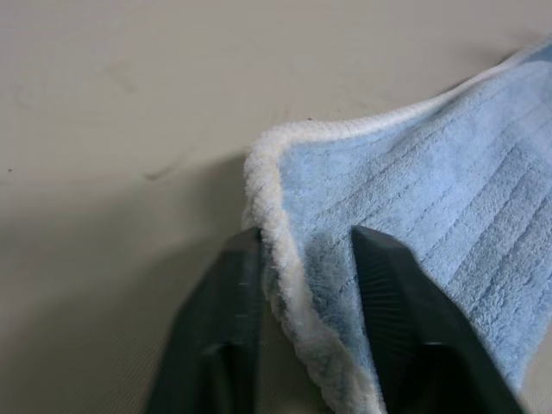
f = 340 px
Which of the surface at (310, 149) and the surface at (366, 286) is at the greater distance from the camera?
The surface at (310, 149)

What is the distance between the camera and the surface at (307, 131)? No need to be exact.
5 inches

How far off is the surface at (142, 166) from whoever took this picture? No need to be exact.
5 inches

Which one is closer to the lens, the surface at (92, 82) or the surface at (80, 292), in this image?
The surface at (80, 292)

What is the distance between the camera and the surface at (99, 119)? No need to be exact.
5 inches

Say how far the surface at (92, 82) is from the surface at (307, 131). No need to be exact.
4 inches

